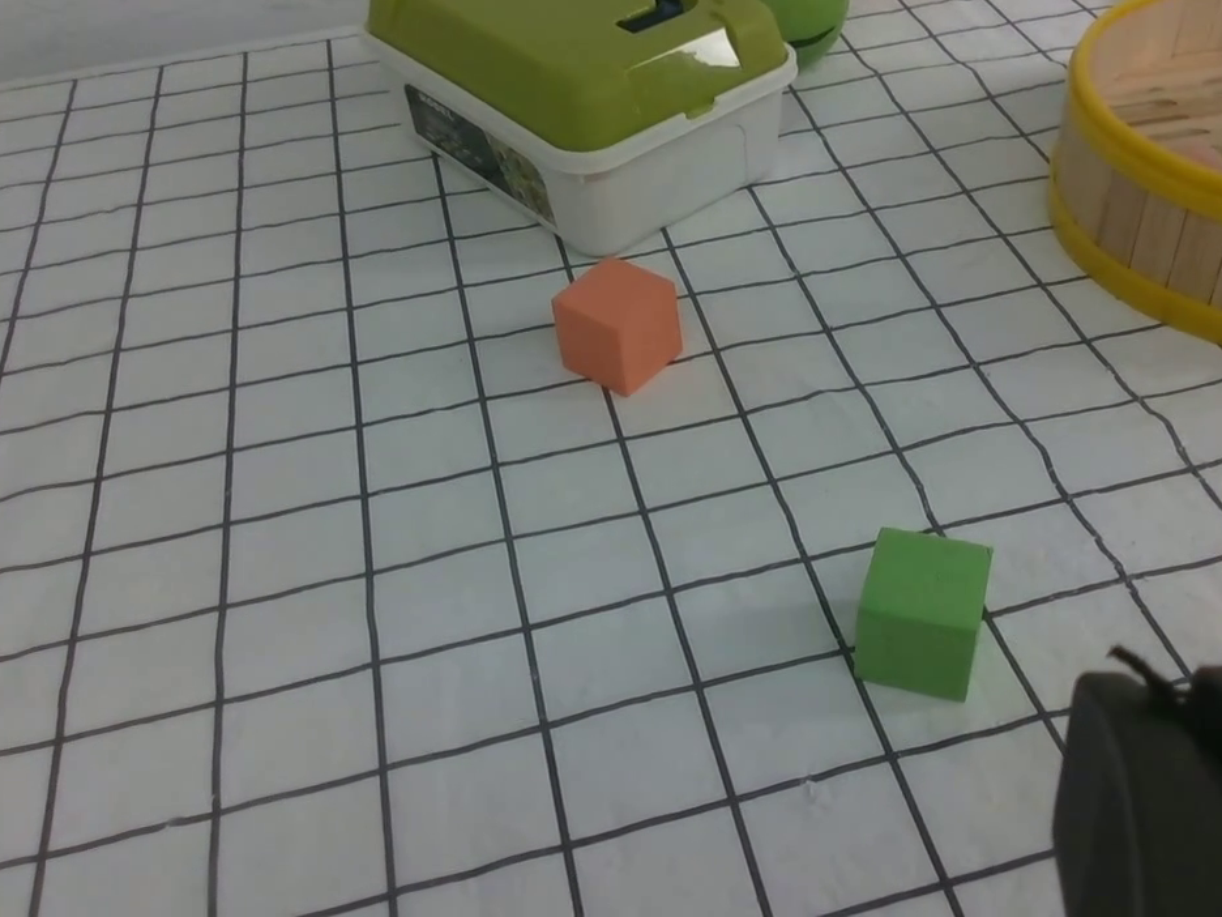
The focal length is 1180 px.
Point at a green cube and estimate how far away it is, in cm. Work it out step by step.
Position in the image: (928, 572)
Edge pixels: (905, 688), (934, 535)
Size in the image = √((934 - 905)² + (688 - 535)²) = 156 px
Actual size ≈ 4.7 cm
Depth = focal length × actual size / size in the image = 1180 × 4.7 / 156 = 35.6 cm
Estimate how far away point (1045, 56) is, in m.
0.654
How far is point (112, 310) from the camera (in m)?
0.533
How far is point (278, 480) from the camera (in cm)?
44.4
